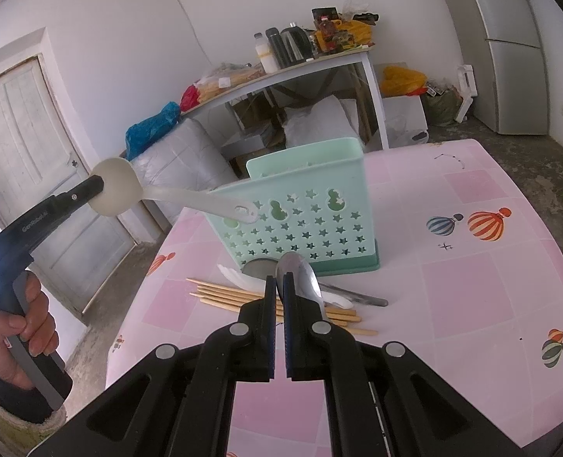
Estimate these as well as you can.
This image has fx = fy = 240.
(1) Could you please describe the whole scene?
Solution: A table with a pink patterned cover holds a pale green perforated container, with wooden sticks and spoons lying in front of it. Black grippers reach in from the left and from the bottom, and a hand is visible at the left edge. Behind the table are a cluttered shelf, bags and a pale door.
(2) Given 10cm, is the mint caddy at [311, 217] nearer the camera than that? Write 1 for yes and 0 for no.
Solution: 0
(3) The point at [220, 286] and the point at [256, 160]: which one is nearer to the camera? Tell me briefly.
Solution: The nearer one is the point at [256, 160].
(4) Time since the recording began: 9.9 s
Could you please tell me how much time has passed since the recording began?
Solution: 9.9 seconds
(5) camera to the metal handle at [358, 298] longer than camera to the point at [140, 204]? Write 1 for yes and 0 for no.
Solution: 0
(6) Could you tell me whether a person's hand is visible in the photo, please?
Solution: Yes, at the left edge.
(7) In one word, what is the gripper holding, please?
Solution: Spoon
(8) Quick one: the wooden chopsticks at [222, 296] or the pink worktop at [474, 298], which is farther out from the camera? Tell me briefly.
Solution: The farther one is the wooden chopsticks.
